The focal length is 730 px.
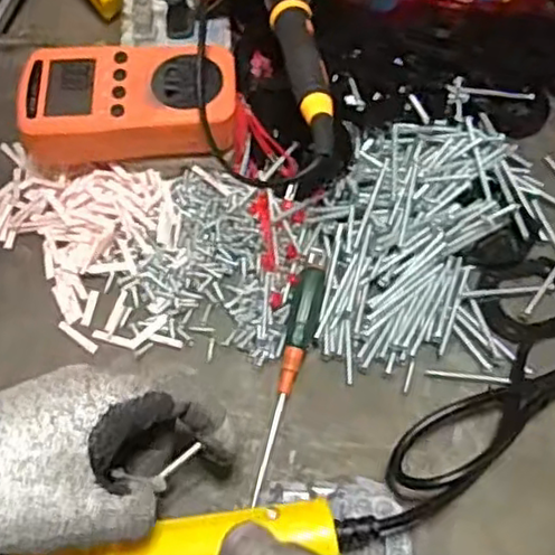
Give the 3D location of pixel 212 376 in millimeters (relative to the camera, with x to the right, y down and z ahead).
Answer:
(-39, 57, 413)

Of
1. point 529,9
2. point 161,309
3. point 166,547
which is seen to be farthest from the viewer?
point 529,9

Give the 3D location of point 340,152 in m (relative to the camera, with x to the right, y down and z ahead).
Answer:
(0.037, -0.077, 0.456)

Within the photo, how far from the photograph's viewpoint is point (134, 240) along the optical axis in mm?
439

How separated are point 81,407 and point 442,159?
0.280 meters

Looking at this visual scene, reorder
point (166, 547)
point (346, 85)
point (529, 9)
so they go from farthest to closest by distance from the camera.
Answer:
point (529, 9) → point (346, 85) → point (166, 547)

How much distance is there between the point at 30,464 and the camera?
0.264 m

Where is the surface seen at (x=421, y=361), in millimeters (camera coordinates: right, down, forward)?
(78, 47, 419)

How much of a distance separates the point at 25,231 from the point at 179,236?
3.89 inches

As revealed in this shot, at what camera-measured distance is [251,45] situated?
50.9 cm

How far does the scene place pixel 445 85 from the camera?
486 mm

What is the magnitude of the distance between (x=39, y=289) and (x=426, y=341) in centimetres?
22.9

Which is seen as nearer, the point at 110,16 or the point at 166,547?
the point at 166,547

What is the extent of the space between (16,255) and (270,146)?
0.173 meters

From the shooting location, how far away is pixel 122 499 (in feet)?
0.940

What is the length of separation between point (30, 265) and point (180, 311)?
0.099m

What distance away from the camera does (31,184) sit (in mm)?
454

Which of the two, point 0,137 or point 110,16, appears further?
point 110,16

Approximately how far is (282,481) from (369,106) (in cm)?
23.4

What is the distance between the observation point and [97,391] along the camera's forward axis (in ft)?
0.950

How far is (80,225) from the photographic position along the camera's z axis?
44.0 cm

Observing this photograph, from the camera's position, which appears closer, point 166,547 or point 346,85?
point 166,547

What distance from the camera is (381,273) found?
1.424ft
